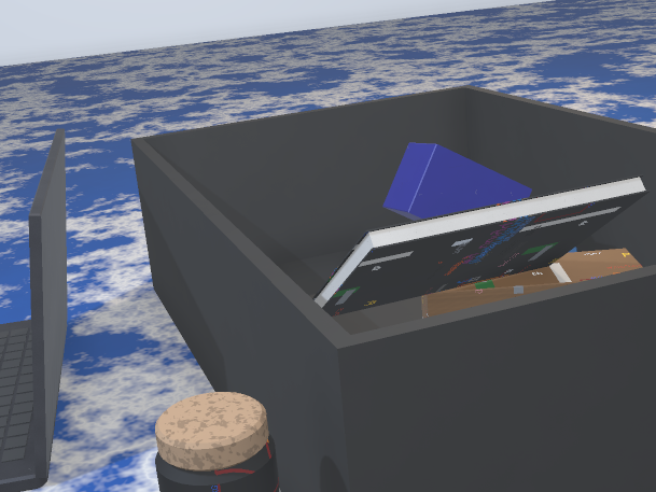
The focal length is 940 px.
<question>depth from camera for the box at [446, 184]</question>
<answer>0.778 meters</answer>
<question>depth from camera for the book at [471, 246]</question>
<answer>0.591 meters</answer>
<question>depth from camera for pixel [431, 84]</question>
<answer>2.158 meters</answer>
